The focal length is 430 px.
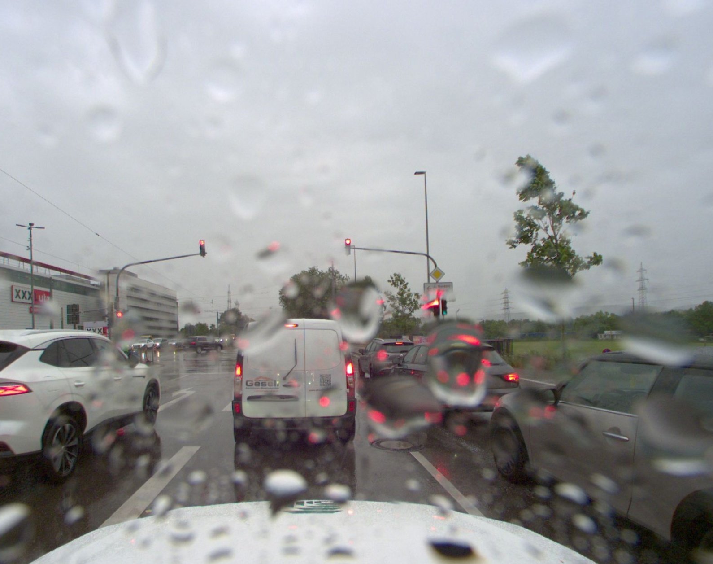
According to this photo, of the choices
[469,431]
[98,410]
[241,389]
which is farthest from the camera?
[469,431]

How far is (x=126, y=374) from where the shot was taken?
5852 mm

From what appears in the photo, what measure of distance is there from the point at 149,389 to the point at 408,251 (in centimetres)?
1862

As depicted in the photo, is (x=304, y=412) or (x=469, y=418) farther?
(x=469, y=418)

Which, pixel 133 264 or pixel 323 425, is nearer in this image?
pixel 323 425

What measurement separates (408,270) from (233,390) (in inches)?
751

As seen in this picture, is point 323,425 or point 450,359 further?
point 450,359

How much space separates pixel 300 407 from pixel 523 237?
1499 centimetres

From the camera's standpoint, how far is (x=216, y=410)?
211 inches

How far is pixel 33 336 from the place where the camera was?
13.6 feet

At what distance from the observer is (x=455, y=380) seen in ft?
24.7

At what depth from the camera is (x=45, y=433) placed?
12.0ft

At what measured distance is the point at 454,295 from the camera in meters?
23.9

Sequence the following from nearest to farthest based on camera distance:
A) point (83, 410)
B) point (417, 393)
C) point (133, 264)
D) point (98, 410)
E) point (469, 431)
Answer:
point (83, 410)
point (98, 410)
point (469, 431)
point (417, 393)
point (133, 264)

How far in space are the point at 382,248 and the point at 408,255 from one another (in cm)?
145

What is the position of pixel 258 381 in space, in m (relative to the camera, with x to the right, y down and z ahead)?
(-1.35, 1.33, 5.65)

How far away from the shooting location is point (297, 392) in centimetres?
566

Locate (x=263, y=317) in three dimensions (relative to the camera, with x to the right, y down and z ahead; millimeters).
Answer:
(-1290, 486, 5794)

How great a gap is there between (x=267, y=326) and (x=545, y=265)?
1514cm

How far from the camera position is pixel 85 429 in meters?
4.35

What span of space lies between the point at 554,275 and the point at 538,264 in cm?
68

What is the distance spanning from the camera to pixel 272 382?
18.6ft

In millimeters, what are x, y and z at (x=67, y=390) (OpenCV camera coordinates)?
(-3075, 1124, 4169)
